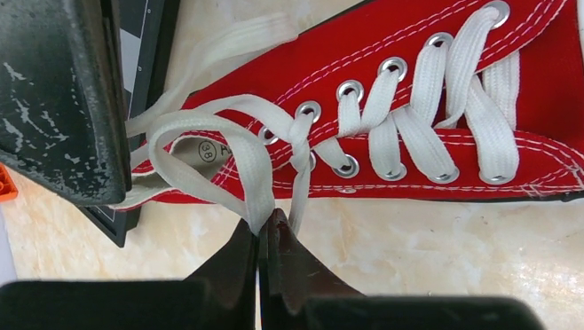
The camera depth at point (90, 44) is 6.4 cm.
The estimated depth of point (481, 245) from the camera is 17.6 cm.
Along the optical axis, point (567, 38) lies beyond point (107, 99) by 4.0 cm.
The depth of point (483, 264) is 17.7 cm.
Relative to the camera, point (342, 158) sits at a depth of 13.4 cm.
